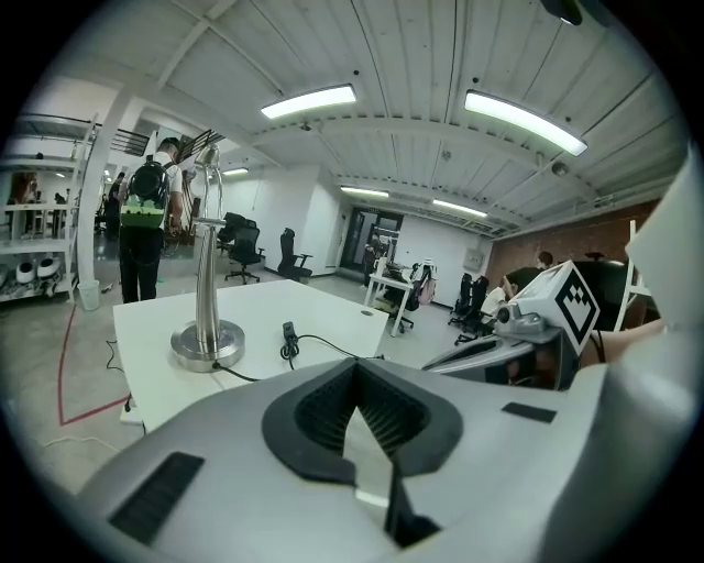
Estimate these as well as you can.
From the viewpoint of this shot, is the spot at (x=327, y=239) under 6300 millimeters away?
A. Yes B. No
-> A. Yes
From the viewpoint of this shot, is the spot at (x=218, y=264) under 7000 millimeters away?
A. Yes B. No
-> A. Yes
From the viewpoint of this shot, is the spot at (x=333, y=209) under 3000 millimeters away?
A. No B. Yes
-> A. No
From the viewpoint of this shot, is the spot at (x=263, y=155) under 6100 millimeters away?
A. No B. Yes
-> B. Yes
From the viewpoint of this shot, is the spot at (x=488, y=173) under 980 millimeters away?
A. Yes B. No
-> B. No
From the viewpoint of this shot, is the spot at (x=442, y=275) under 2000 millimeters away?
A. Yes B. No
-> B. No
